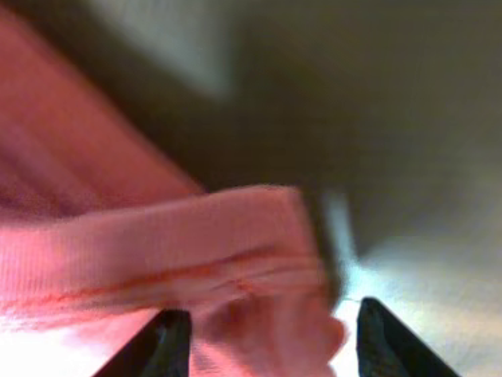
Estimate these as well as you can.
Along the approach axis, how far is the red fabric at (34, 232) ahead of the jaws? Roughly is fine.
1 cm
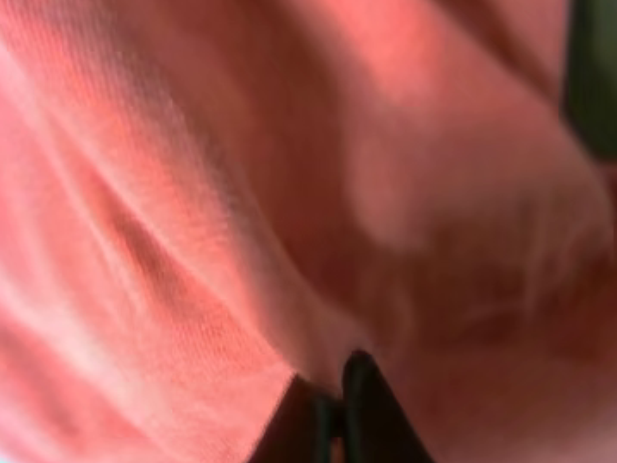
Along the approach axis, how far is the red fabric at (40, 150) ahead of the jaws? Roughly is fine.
5 cm
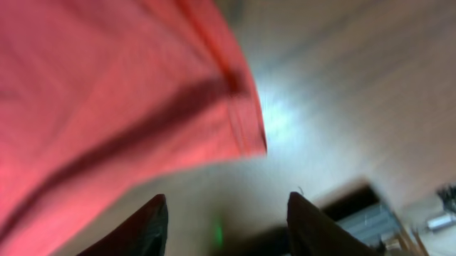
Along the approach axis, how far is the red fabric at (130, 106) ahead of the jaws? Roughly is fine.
8 cm
